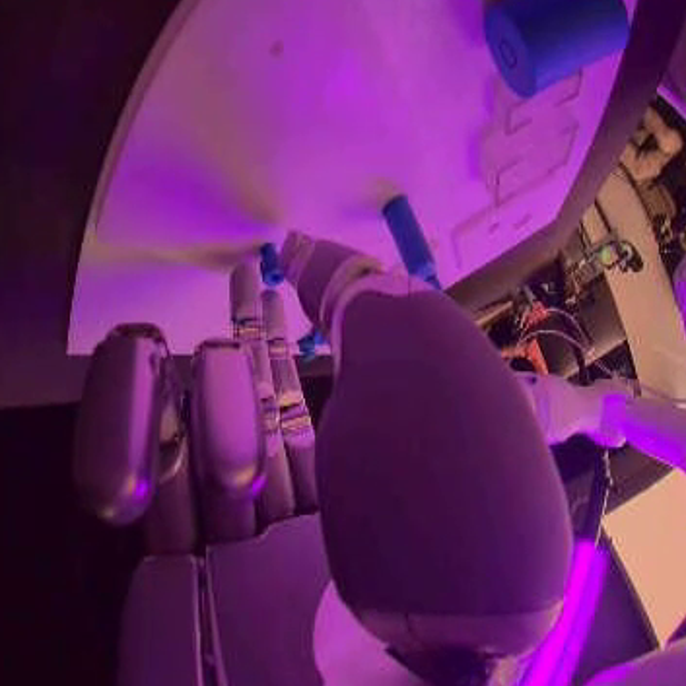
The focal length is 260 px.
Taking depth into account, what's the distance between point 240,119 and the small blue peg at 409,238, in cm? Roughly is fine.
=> The distance from point 240,119 to the small blue peg at 409,238 is 9cm.
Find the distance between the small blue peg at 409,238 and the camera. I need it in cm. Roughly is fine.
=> The small blue peg at 409,238 lies at roughly 13cm from the camera.
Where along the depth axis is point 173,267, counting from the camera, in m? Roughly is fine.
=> In this image, the depth of point 173,267 is roughly 0.12m.
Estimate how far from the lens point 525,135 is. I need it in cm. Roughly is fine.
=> The distance from the camera to point 525,135 is 11cm.
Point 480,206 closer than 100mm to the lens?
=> no
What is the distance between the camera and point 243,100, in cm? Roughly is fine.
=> From the viewpoint of this photo, point 243,100 is 7cm away.
